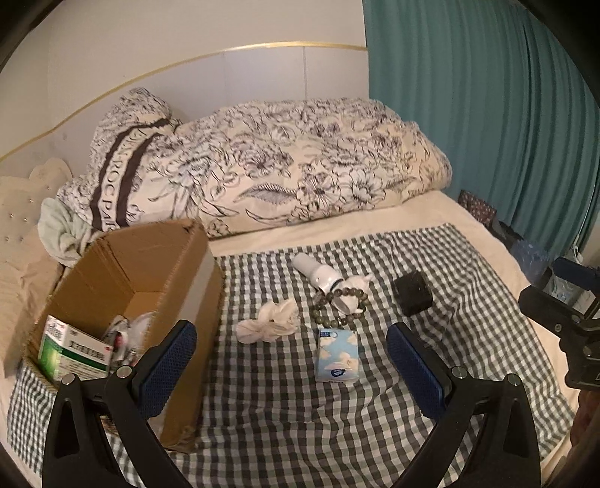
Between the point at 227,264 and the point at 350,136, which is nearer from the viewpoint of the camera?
the point at 227,264

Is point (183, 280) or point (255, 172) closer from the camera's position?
point (183, 280)

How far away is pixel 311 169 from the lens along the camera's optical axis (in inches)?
20.04

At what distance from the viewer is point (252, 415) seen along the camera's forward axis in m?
0.22

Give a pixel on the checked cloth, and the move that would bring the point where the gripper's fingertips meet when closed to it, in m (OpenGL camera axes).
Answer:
(285, 413), offset (-0.006, -0.145, -0.094)

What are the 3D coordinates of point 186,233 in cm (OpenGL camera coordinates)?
(-15.0, 3.5, -31.0)

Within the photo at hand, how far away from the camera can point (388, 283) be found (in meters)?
0.37

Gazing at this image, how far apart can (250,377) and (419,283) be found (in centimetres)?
28.3

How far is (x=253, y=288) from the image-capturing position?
1.291 feet

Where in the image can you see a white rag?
(268, 323)

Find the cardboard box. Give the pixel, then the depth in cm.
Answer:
(150, 262), 34.6 cm

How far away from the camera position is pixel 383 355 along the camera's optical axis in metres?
0.28

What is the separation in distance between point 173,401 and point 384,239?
43.8 centimetres

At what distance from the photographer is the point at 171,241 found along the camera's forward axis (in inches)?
12.54

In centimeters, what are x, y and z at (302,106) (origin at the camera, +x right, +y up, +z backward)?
(3.8, 49.4, -64.3)

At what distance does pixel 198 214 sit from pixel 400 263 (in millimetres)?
421

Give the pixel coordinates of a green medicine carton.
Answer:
(71, 348)

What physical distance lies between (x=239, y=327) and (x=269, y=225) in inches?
10.82

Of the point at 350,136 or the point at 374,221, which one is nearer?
the point at 374,221

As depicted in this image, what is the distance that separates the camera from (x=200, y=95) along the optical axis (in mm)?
896

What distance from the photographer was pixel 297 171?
1.641 feet
